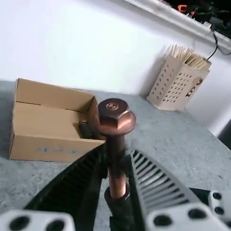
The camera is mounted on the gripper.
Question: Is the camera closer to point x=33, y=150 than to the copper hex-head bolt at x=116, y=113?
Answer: nope

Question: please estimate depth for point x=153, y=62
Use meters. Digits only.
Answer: 0.611

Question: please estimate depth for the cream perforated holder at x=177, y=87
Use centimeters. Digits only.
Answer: 61.2

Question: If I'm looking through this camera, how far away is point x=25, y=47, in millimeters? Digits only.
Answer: 438

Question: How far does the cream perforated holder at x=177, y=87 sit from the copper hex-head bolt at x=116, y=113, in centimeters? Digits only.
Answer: 54.7

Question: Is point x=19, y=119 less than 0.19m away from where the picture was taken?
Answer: nope

